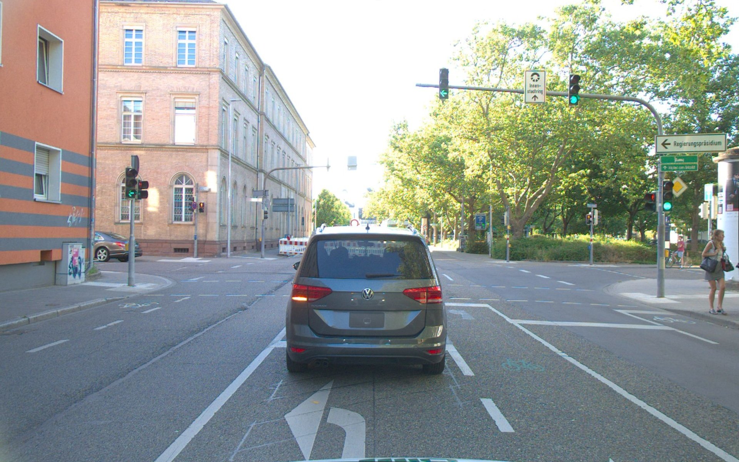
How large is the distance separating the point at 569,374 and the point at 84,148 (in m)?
15.4

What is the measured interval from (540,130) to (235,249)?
2037 centimetres

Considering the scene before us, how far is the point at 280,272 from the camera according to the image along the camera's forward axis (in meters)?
23.5

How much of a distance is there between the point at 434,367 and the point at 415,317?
0.66 metres

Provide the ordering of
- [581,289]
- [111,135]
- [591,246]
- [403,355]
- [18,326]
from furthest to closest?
[591,246] > [111,135] > [581,289] > [18,326] > [403,355]

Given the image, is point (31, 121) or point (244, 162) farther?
point (244, 162)

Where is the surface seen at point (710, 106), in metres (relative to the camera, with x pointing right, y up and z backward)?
(21.19, 7.24, -39.27)

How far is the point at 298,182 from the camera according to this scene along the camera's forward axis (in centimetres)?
7243

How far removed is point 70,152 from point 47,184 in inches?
41.4

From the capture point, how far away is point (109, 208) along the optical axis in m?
35.1

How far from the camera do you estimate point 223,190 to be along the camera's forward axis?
37561 mm

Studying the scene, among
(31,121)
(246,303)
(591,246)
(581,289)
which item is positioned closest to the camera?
(246,303)

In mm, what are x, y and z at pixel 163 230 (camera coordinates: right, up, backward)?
(-11950, -172, -35076)

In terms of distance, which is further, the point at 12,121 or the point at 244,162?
the point at 244,162

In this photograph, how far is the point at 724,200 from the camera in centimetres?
1933

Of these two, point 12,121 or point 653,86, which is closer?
point 12,121

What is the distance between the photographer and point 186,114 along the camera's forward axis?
35.4m

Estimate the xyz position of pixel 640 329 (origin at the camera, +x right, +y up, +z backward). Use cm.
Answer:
(470, -173, -1103)

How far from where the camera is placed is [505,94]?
42.8 m

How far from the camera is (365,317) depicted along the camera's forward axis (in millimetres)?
6068

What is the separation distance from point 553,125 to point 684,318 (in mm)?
24573

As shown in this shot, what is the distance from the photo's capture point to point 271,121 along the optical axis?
170 ft

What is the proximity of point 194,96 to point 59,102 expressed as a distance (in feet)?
64.0
